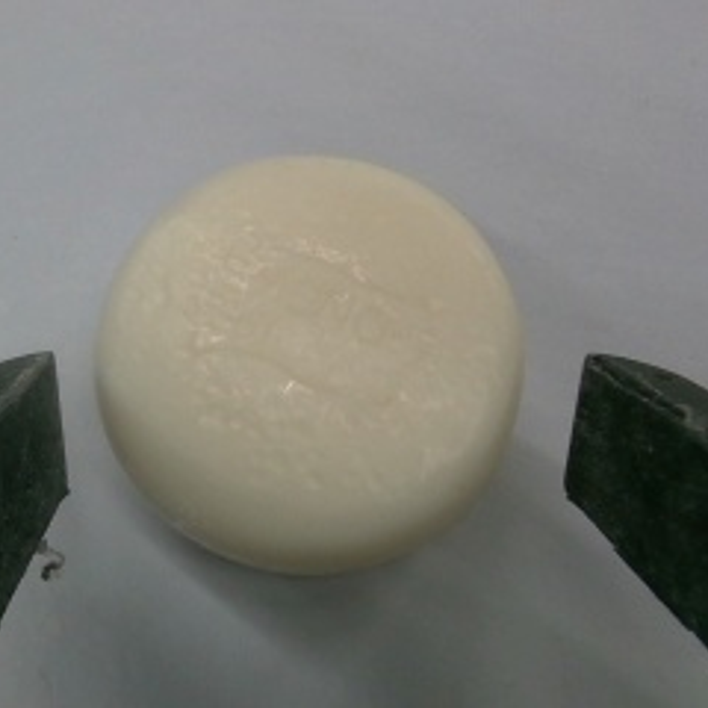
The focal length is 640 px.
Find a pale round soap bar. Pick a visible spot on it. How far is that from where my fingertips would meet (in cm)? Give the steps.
Where the fingertips would meet: at (315, 390), depth ≈ 11.2 cm
Pale round soap bar: at (311, 352), depth ≈ 9.0 cm
Ahead = object depth - fingertip depth = 9.0 - 11.2 = -2.2 cm
Right of the fingertips ≈ -0.2 cm
Down from the fingertips ≈ -0.7 cm
Total distance = √(ahead² + right² + down²) = √((-2.2)² + (-0.2)² + (-0.7)²) = 2.3 cm
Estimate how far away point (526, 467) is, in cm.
11.5
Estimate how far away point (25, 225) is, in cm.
14.2
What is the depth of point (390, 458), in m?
0.085
